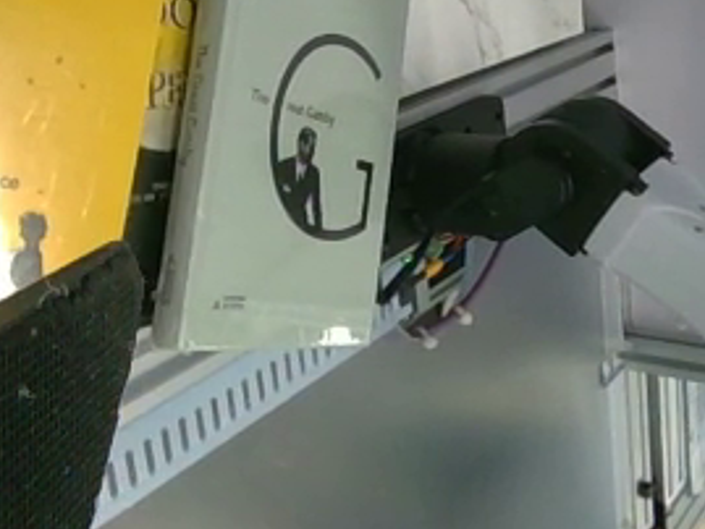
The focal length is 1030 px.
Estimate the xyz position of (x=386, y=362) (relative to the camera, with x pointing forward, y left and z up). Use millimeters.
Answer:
(645, -22, -59)

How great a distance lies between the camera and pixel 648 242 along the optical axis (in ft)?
1.739

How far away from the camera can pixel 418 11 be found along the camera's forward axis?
0.628m

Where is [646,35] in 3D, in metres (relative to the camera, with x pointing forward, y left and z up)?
(0.828, -0.245, 0.191)

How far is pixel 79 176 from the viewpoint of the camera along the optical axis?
40.8 cm

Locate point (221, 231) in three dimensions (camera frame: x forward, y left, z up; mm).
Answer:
(464, 57, 16)

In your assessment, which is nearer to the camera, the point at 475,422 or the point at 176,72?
the point at 176,72

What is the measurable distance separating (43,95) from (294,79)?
134 mm

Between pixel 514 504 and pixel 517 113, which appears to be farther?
pixel 514 504

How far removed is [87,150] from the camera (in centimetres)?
40.9

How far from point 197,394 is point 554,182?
0.210 metres

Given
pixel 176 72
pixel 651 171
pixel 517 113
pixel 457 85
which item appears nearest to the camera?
pixel 176 72

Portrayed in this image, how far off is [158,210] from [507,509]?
0.437m

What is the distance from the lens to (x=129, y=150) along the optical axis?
422 mm

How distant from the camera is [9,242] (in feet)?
1.291

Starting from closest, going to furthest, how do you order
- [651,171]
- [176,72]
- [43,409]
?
[43,409]
[176,72]
[651,171]

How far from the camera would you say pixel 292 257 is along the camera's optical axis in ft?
1.663

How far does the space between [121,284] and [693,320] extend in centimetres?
43.9

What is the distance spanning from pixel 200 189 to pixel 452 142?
0.202 meters

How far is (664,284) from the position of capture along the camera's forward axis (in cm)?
53.6

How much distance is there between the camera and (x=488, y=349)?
2.431 feet

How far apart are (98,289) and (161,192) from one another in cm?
32.6

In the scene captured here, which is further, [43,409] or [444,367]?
[444,367]
